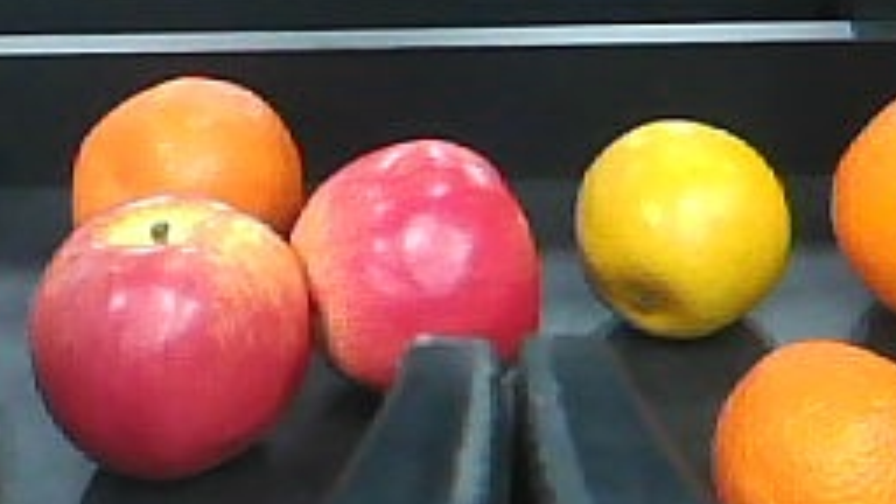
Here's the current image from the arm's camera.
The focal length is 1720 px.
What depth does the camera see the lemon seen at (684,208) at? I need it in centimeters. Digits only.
65.5

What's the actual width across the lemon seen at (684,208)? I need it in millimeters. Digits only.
84

